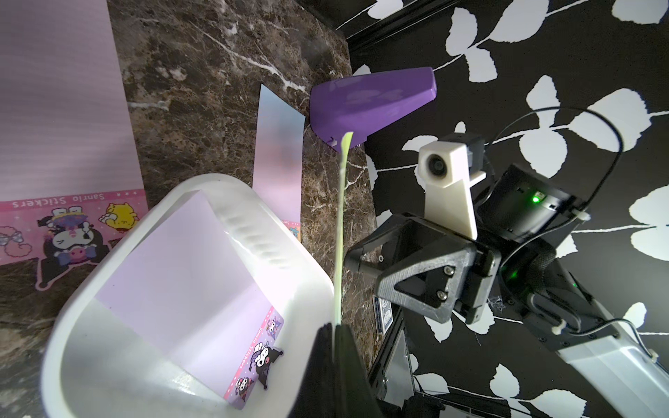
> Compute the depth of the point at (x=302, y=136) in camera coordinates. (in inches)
15.4 inches.
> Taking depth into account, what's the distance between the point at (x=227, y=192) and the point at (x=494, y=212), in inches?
9.9 inches.
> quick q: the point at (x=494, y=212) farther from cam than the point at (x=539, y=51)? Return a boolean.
False
